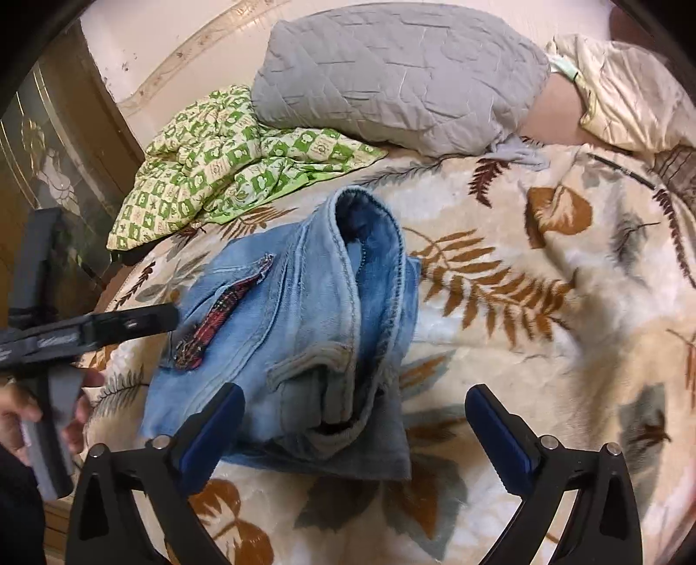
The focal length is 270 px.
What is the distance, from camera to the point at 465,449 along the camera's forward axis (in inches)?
5.57

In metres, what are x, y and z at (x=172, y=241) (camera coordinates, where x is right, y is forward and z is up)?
(-0.392, 0.476, 0.143)

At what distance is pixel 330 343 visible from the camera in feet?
0.404

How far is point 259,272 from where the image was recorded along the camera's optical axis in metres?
0.201

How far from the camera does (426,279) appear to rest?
0.775ft

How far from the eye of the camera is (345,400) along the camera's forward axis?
0.369ft

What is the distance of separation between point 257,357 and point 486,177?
35.9cm

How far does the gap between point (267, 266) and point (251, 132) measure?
39.3cm

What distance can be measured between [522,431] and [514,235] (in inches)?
9.27

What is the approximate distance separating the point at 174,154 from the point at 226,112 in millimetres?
207

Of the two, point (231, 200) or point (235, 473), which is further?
point (231, 200)

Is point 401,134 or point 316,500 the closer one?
point 316,500

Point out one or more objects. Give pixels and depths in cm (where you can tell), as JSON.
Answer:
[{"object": "jeans", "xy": [339, 304], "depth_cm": 13.4}, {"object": "denim", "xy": [213, 322], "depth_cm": 17.7}, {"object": "cream pillow", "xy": [631, 91]}, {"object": "grey quilted pillow", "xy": [392, 74]}]

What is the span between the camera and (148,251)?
0.504 meters

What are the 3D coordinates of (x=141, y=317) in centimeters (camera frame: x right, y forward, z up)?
(-13.0, 12.8, -0.7)

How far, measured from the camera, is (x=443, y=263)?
245 millimetres

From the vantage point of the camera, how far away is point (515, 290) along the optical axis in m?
0.196

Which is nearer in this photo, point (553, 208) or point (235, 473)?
point (235, 473)
